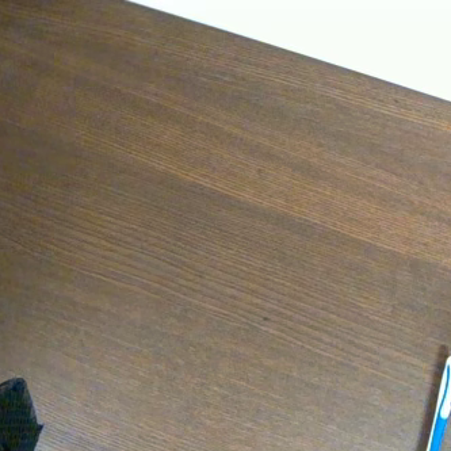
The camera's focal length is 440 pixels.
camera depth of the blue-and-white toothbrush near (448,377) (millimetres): 363
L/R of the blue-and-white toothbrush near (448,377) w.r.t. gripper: right
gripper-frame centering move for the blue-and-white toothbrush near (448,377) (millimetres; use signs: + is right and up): 164, -186
